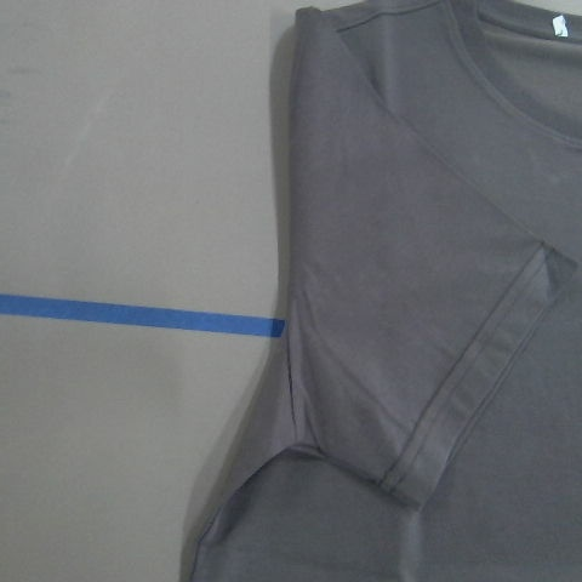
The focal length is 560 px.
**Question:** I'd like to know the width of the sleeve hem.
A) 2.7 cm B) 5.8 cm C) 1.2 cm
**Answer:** A)

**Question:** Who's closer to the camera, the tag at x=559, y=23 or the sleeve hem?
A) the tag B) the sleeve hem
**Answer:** B)

